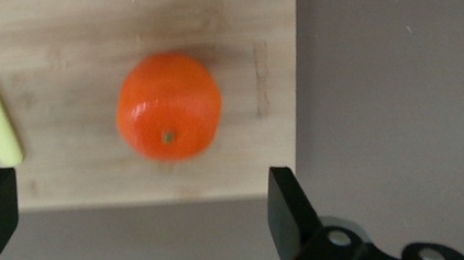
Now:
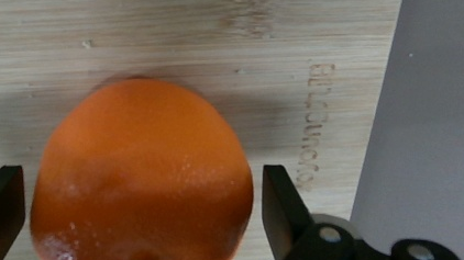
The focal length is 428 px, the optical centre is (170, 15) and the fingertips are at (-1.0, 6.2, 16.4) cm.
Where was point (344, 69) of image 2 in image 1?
[271, 43]
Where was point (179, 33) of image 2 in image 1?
[183, 29]
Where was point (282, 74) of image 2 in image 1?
[238, 47]
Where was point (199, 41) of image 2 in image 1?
[193, 32]
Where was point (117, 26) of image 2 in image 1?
[152, 27]
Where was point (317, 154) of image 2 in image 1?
[266, 93]
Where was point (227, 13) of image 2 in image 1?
[205, 18]
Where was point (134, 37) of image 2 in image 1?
[161, 32]
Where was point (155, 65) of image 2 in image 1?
[172, 45]
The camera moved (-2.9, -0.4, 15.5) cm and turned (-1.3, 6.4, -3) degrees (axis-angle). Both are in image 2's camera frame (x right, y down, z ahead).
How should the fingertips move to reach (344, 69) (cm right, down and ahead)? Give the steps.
In image 1: (271, 43)
Lens distortion: small
With the camera's turn undone = (271, 43) rotated by (1.3, -6.4, 3) degrees = (220, 37)
Disparity in x = 220 − 344 = -124 px
Pixels from centre = 220 − 170 = 50 px
Depth = (focal length × move right − pixels from centre × move ahead) ÷ disparity = (428 × (-2.9) − 50 × 15.5) ÷ (-124) = (-1241.2 − 775) ÷ (-124) = -2016.2 ÷ (-124) = 16.3 cm
Right of the camera = (x − centre x) × depth ÷ focal length = (344 − 170) × 16.3 ÷ 428 = 6.6 cm
Down from the camera = (y − centre y) × depth ÷ focal length = (69 − 15) × 16.3 ÷ 428 = 2.1 cm
From the fingertips = (right, down, depth) − fingertips = (6.6, 2.1, 16.3) − (-1.0, 6.2, 16.4) = (7.6, -4.1, -0.1) cm
Between the fingers? no
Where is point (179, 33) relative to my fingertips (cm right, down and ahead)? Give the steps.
In image 1: (183, 29)
Lens distortion: small
With the camera's turn undone = (183, 29) rotated by (1.3, -6.4, 3) degrees = (135, 19)
Disparity in x = 135 − 179 = -44 px
Pixels from centre = 135 − 170 = -35 px
Depth = (focal length × move right − pixels from centre × move ahead) ÷ disparity = (428 × (-2.9) − (-35) × 15.5) ÷ (-44) = (-1241.2 − (-542.5)) ÷ (-44) = -698.7 ÷ (-44) = 15.9 cm
Right of the camera = (x − centre x) × depth ÷ focal length = (179 − 170) × 15.9 ÷ 428 = 0.3 cm
Down from the camera = (y − centre y) × depth ÷ focal length = (33 − 15) × 15.9 ÷ 428 = 0.7 cm
From the fingertips = (right, down, depth) − fingertips = (0.3, 0.7, 15.9) − (-1.0, 6.2, 16.4) = (1.3, -5.5, -0.5) cm
Between the fingers? no
